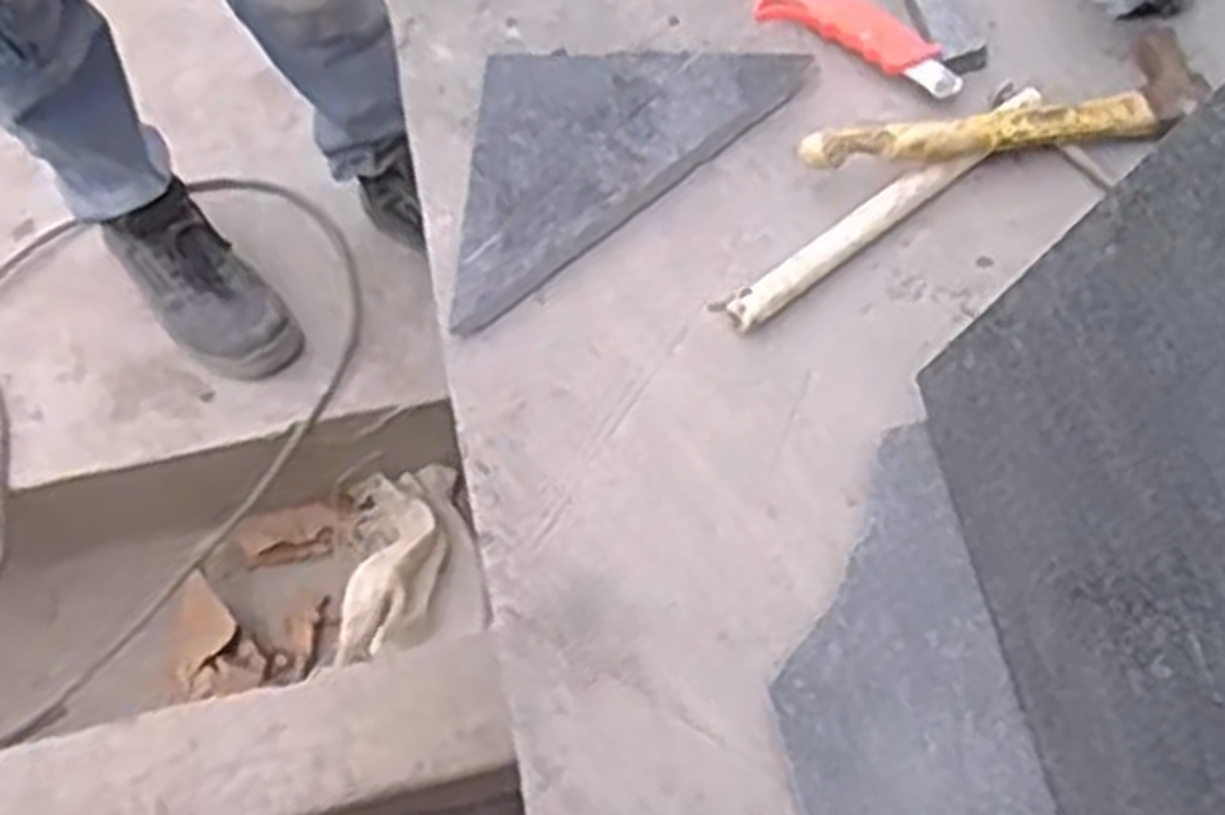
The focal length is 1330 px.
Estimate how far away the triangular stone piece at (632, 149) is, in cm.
84.2
